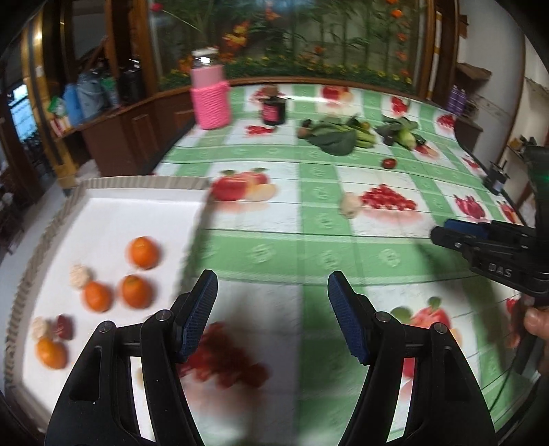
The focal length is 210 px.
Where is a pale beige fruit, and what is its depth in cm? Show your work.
Pixel: (261, 192)
Edge pixels: (246, 194), (276, 191)
Size in pixels = sqrt((276 - 246)**2 + (194 - 191)**2) = 30 px
True size ~ 4.0 cm
Depth = focal length * true size / size in pixels = 210 * 4.0 / 30 = 28.0 cm
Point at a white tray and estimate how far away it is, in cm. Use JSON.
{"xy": [105, 212], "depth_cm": 22.9}
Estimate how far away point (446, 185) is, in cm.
29.0
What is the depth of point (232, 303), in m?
0.170
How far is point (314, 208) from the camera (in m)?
0.249
